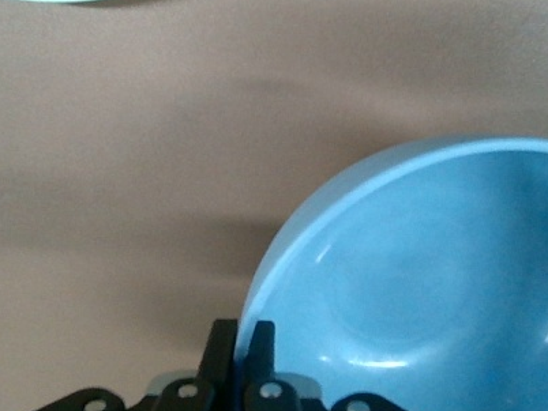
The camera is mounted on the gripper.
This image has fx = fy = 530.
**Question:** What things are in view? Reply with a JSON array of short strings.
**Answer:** ["blue bowl", "black gripper", "beige surface", "edge of a pale object"]

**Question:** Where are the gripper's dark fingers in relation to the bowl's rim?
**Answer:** On either side of it

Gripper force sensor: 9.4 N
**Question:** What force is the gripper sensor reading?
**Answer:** 9.4 N

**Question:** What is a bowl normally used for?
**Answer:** Holding food

**Question:** Work out how far the point at 220,304 is from the blue bowl near 476,302. (Unit: centimeters) A rough figure will do. Write numbers in words.
**Answer:** Twelve centimetres

**Question:** Is the point at 102,37 located more distant from the camera compared to the point at 96,218? Answer yes or no.
**Answer:** No

**Question:** From where this photo was taken, how far away is the blue bowl near 476,302 (centimeters)? A rough figure will do. Write numbers in words.
**Answer:** Twenty centimetres

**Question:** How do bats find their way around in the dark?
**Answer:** Many bats make high-pitched sounds and listen for the echoes.

**Question:** What distance is the point at 141,312 from the camera at (centimeters)? A rough figure will do. Write numbers in words.
**Answer:** Twenty-six centimetres

